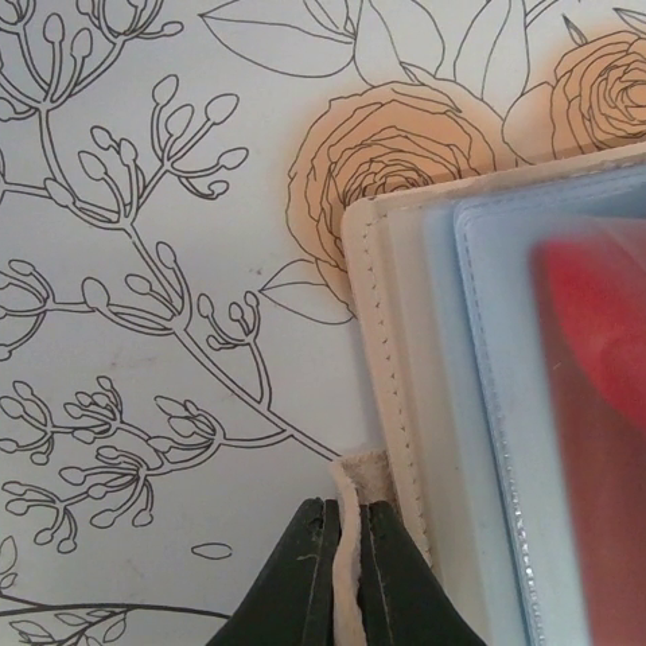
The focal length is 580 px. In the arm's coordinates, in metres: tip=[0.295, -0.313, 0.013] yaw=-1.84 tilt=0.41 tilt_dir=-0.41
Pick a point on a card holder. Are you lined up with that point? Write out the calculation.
Card holder: pixel (408, 338)
Going straight down, the gripper lands at: (347, 520)
Error right in the picture ≈ 0.010 m
Error up in the picture ≈ 0.031 m
Picture right, in the arm's axes = (cos(yaw), sin(yaw)) = (cos(-1.84), sin(-1.84)) = (-0.266, -0.964)
Picture up, in the arm's axes = (-sin(yaw), cos(yaw)) = (0.964, -0.266)
Move = error right × picture right + error up × picture up = 0.010 × (-0.266, -0.964) + 0.031 × (0.964, -0.266) = (0.027, -0.018) m
New position = tip + move = (0.295, -0.313) + (0.027, -0.018) = (0.322, -0.331) m
Distance to move = √(0.027² + (-0.018)²) = 0.032 m
Lined up (within 0.02 m)? 0.032 ≥ 0.02, so no
